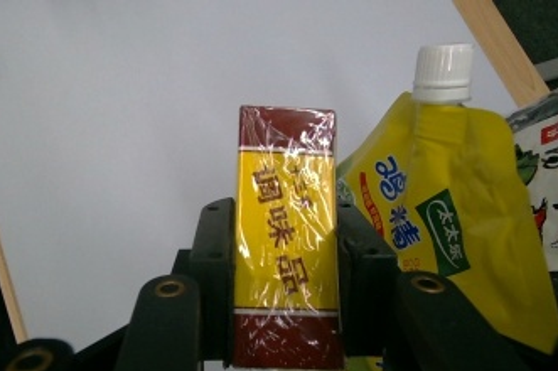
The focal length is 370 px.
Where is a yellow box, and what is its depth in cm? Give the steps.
Position in the image: (287, 245)
Edges: (288, 108), (288, 366)
Apparent size = 366 - 108 = 258 px
Real size ≈ 6.4 cm
Depth = focal length · real size / apparent size = 370 · 6.4 / 258 = 9.2 cm
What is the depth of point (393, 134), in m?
0.184
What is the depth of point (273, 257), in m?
0.088
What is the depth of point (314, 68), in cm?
36.5
